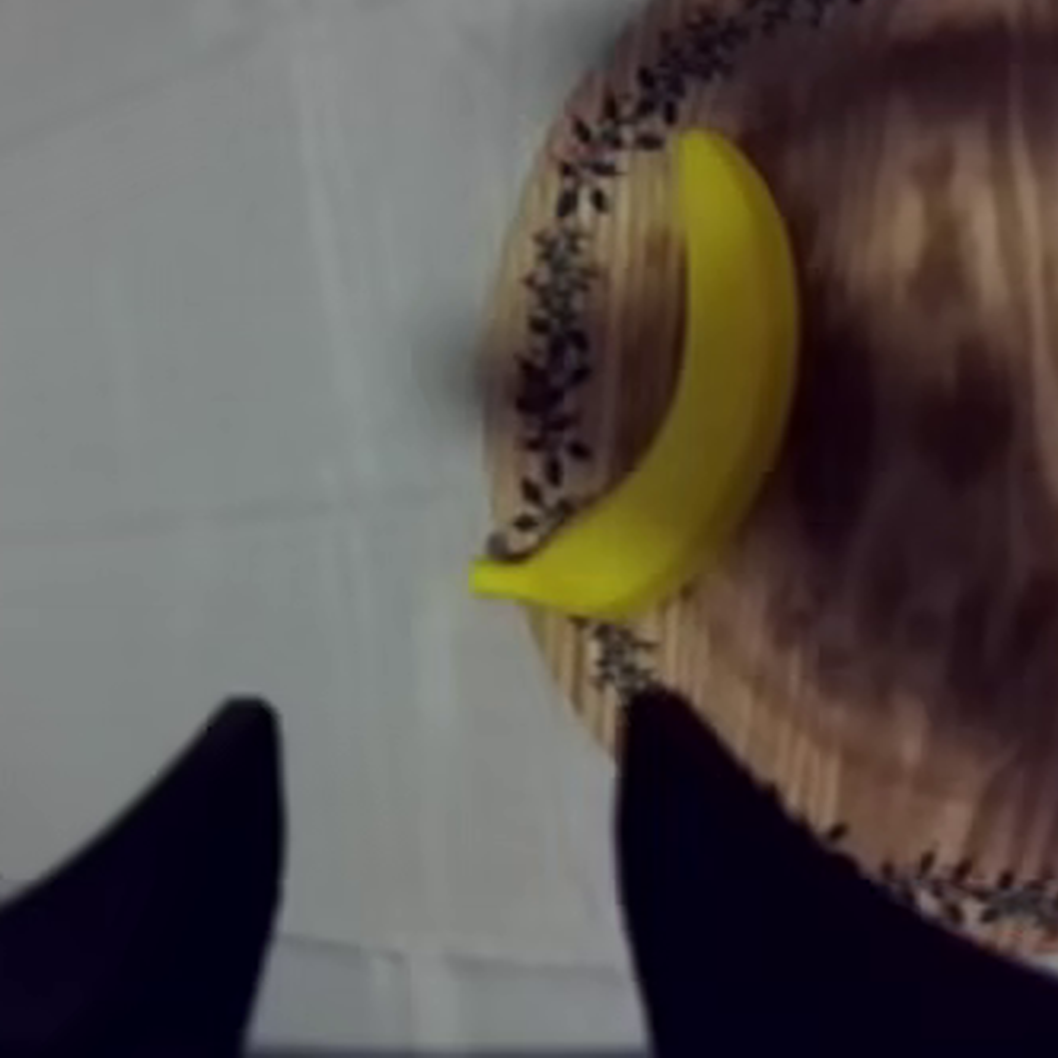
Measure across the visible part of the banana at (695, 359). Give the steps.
Physical size ≈ 12.4 cm
Endpoints: (576, 612), (770, 203)
Apparent size = sqrt((770 - 576)^2 + (612 - 203)^2) = 453 px
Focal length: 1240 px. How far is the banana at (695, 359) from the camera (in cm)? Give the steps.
Depth = focal length * physical size / apparent size = 1240 * 12.4 / 453 = 33.9 cm
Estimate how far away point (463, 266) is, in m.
0.383
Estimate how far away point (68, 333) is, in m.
0.459
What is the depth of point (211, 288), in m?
0.426
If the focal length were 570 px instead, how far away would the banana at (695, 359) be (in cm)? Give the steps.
Depth = focal length * physical size / apparent size = 570 * 12.4 / 453 = 15.6 cm
